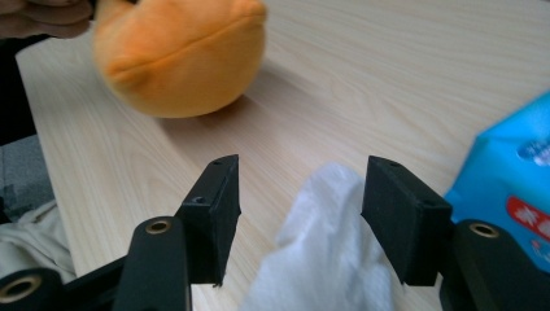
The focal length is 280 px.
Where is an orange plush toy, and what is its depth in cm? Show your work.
Position in the image: (178, 48)
Endpoints: (95, 58), (261, 58)
Size in pixels = 261 - 95 = 166 px
Real size: about 11.4 cm
Depth = focal length * real size / size in pixels = 280 * 11.4 / 166 = 19.2 cm
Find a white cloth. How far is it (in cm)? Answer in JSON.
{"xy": [326, 274], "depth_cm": 14.3}
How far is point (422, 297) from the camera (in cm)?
13.9
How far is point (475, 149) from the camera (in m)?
0.132
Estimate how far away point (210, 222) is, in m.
0.070
